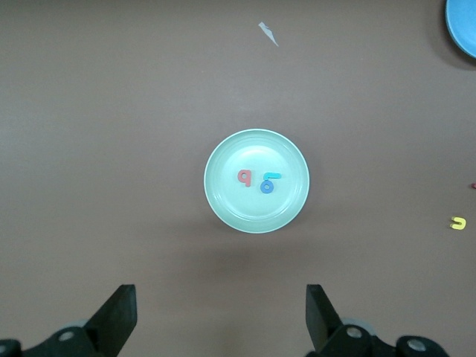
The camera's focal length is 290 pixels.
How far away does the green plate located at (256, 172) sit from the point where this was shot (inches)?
Approximately 22.0 inches
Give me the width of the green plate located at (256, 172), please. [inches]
Approximately 7.7 inches
